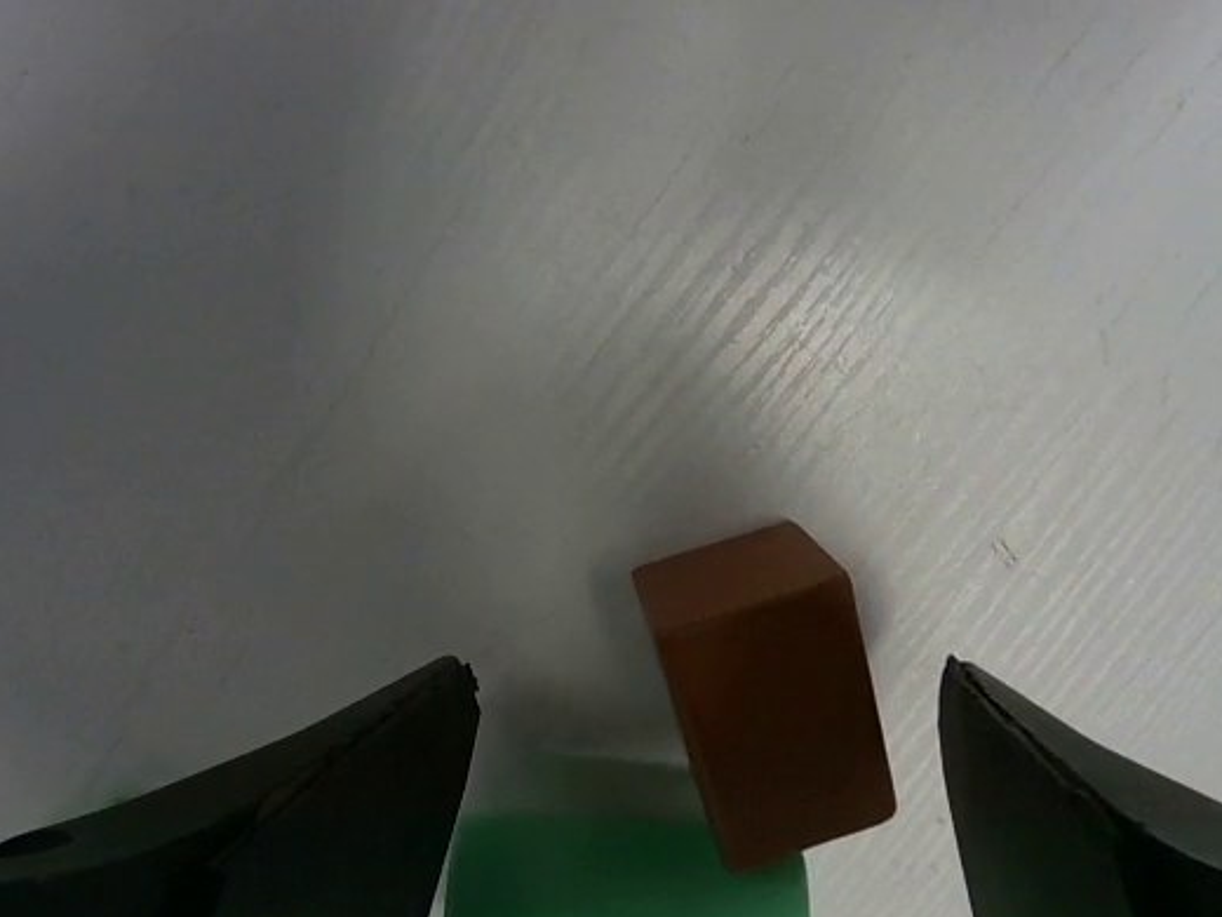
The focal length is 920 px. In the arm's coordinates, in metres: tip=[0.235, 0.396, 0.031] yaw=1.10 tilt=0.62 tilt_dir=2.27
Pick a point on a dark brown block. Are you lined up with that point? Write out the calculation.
Dark brown block: at (750, 612)
Spot straight below the gripper: (704, 680)
Error right in the picture ≈ 0.004 m
Error up in the picture ≈ 0.016 m
Picture right, in the arm's axes = (cos(yaw), sin(yaw)) = (cos(1.10), sin(1.10)) = (0.454, 0.891)
Picture up, in the arm's axes = (-sin(yaw), cos(yaw)) = (-0.891, 0.454)
Move = error right · picture right + error up · picture up = 0.004 · (0.454, 0.891) + 0.016 · (-0.891, 0.454) = (-0.012, 0.011) m
New position = tip + move = (0.235, 0.396) + (-0.012, 0.011) = (0.223, 0.407) m
Length of the move = √((-0.012)² + 0.011²) = 0.016 m
Lined up (within 0.02 m)? 0.016 < 0.02, so yes
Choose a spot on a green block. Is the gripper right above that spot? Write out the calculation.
Green block: at (567, 906)
Spot straight below the gripper: (704, 680)
Error right in the picture ≈ -0.024 m
Error up in the picture ≈ -0.034 m
Picture right, in the arm's axes = (cos(yaw), sin(yaw)) = (cos(1.10), sin(1.10)) = (0.454, 0.891)
Picture up, in the arm's axes = (-sin(yaw), cos(yaw)) = (-0.891, 0.454)
Move = error right · picture right + error up · picture up = -0.024 · (0.454, 0.891) + (-0.034) · (-0.891, 0.454) = (0.019, -0.037) m
New position = tip + move = (0.235, 0.396) + (0.019, -0.037) = (0.254, 0.359) m
Length of the move = √(0.019² + (-0.037)²) = 0.042 m
Lined up (within 0.02 m)? 0.042 ≥ 0.02, so no
